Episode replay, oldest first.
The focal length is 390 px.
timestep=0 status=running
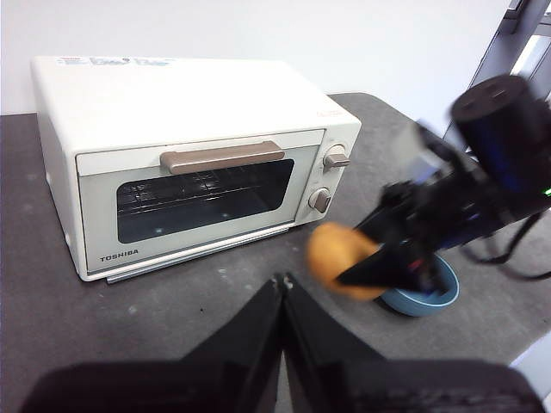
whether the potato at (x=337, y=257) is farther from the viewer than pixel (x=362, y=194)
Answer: No
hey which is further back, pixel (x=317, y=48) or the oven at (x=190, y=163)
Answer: Pixel (x=317, y=48)
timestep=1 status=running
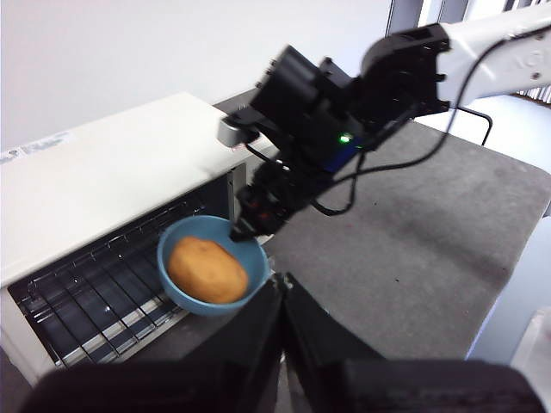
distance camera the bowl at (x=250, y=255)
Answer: 49.9 cm
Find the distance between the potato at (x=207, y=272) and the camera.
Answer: 45.1 cm
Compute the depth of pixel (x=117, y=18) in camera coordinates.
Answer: 77.2 cm
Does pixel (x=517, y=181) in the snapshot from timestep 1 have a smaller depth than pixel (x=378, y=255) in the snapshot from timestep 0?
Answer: No
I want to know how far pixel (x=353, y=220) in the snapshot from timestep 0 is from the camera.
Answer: 70.6 cm
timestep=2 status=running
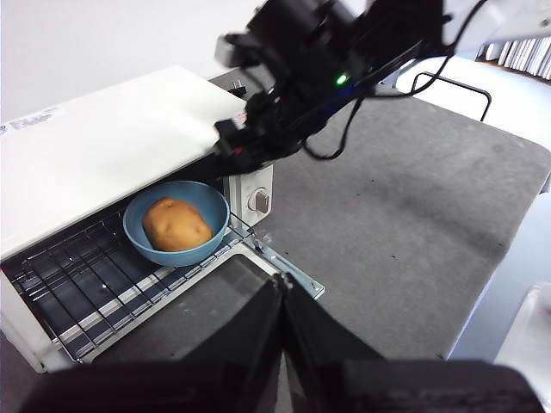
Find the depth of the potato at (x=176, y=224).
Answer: 45.8 cm
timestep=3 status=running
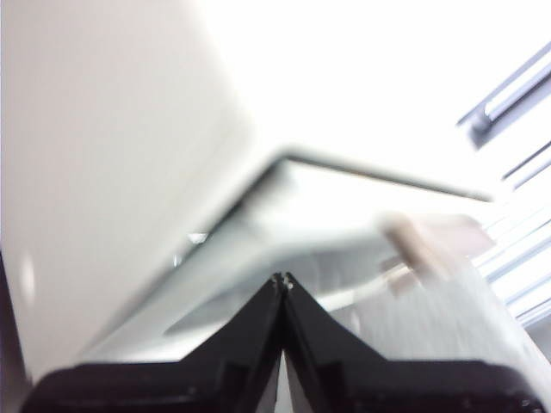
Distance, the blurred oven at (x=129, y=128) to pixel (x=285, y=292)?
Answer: 7.9 cm
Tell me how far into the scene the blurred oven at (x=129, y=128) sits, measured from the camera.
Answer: 13.8 cm
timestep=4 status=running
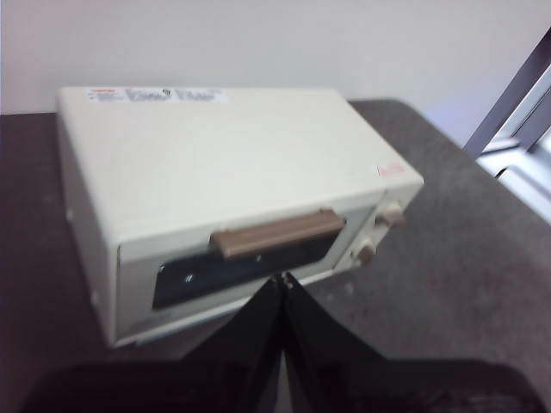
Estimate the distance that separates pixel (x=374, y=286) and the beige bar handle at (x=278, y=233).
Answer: 31.1 cm
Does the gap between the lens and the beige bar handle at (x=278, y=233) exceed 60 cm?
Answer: No
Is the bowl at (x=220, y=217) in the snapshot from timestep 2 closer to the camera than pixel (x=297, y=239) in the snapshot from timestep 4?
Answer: No
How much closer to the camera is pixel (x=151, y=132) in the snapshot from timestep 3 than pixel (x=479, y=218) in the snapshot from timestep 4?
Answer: 71.1 cm
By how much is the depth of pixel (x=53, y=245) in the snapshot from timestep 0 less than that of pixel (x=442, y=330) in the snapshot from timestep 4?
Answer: 7.8 cm
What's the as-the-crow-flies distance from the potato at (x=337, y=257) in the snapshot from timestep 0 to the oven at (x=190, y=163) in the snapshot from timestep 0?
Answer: 17.9 cm
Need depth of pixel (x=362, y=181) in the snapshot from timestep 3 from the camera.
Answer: 14.3 cm
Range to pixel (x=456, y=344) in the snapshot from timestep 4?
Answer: 57.9 cm
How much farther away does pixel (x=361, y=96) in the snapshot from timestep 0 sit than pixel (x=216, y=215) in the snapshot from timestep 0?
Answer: 74.9 cm
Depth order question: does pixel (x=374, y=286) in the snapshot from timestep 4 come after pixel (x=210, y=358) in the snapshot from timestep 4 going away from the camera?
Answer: Yes
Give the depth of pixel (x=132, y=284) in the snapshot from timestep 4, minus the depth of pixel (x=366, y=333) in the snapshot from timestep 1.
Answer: -19.9 cm
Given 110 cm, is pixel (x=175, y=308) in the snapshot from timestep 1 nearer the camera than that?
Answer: Yes
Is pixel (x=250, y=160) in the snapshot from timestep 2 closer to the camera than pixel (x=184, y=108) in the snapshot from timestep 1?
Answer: Yes
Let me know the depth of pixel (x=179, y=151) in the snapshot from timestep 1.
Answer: 48.8 cm
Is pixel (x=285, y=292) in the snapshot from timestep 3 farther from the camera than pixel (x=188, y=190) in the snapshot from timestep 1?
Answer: No
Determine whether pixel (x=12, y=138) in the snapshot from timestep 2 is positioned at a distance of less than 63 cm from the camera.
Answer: Yes
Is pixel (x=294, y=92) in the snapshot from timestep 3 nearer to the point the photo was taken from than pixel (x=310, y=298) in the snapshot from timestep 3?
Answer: No
